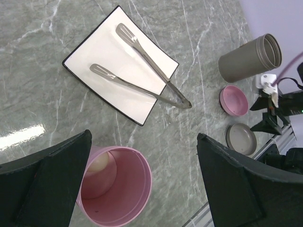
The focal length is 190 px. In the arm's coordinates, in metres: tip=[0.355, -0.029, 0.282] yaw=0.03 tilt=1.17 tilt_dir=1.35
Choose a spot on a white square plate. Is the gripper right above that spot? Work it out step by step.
White square plate: pixel (102, 52)
Spot straight below the gripper: (82, 147)
Offset right in the image ≈ 0.018 m
Offset up in the image ≈ 0.212 m
Image right, in the arm's axes = (cos(yaw), sin(yaw)) = (cos(0.03), sin(0.03)) = (1.000, 0.030)
Image up, in the arm's axes = (-sin(yaw), cos(yaw)) = (-0.030, 1.000)
Move = offset right × image right + offset up × image up = 0.018 × (1.000, 0.030) + 0.212 × (-0.030, 1.000) = (0.012, 0.213) m
Target = tip + move = (0.355, -0.029) + (0.012, 0.213) = (0.367, 0.184) m
Length of the move = √(0.012² + 0.213²) = 0.213 m
Lined up (within 0.02 m)? 0.213 ≥ 0.02, so no
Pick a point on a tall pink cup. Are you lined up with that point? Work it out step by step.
Tall pink cup: pixel (128, 199)
Spot straight below the gripper: (82, 147)
Offset right in the image ≈ 0.060 m
Offset up in the image ≈ -0.085 m
Image right, in the arm's axes = (cos(yaw), sin(yaw)) = (cos(0.03), sin(0.03)) = (1.000, 0.030)
Image up, in the arm's axes = (-sin(yaw), cos(yaw)) = (-0.030, 1.000)
Move = offset right × image right + offset up × image up = 0.060 × (1.000, 0.030) + (-0.085) × (-0.030, 1.000) = (0.063, -0.083) m
Target = tip + move = (0.355, -0.029) + (0.063, -0.083) = (0.418, -0.112) m
Length of the move = √(0.063² + (-0.083)²) = 0.104 m
Lined up (within 0.02 m)? 0.104 ≥ 0.02, so no
